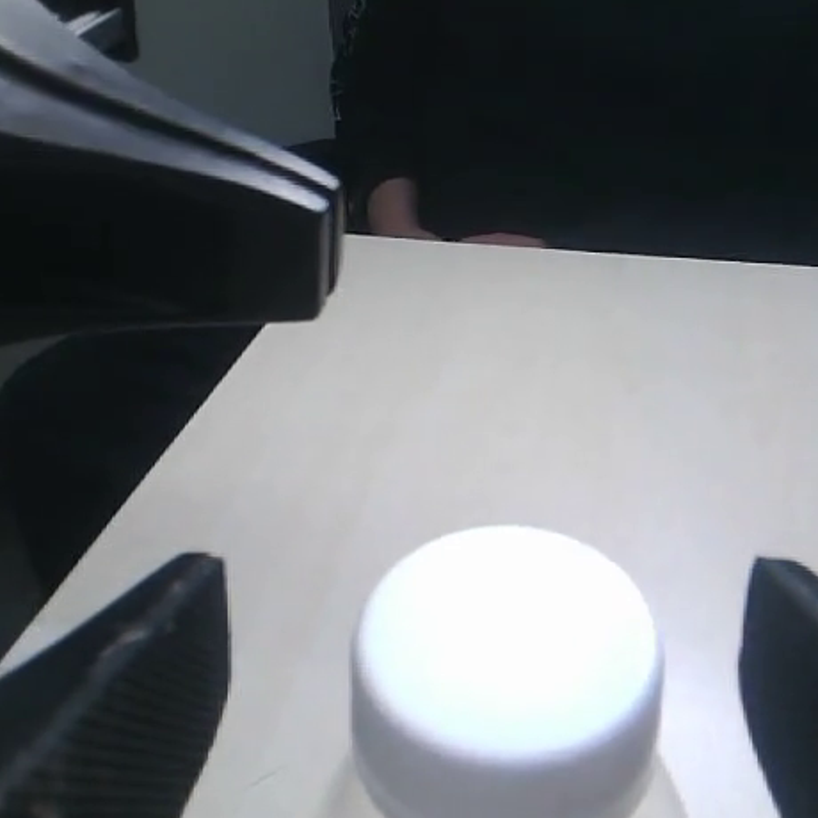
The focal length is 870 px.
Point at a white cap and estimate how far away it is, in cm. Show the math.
Pixel: (507, 658)
Edge pixels: (352, 686), (660, 686)
Span in pixels = 660 - 352 = 308 px
True span ≈ 3.6 cm
Distance = focal length × true span / span in pixels = 870 × 3.6 / 308 = 10.2 cm
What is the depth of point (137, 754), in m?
0.088
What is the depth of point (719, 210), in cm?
75.1
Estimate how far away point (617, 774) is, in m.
0.100
